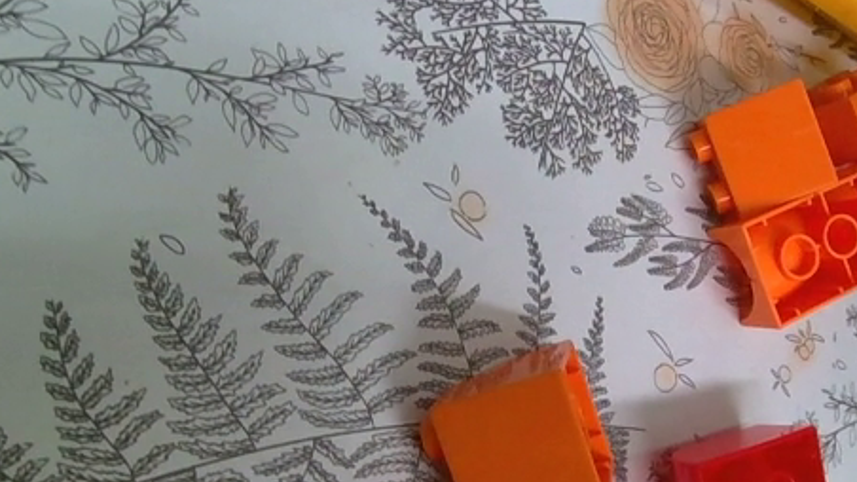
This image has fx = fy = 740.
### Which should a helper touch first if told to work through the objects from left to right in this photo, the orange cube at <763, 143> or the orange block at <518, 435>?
The orange block.

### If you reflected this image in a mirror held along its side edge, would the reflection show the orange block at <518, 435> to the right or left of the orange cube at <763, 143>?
Right.

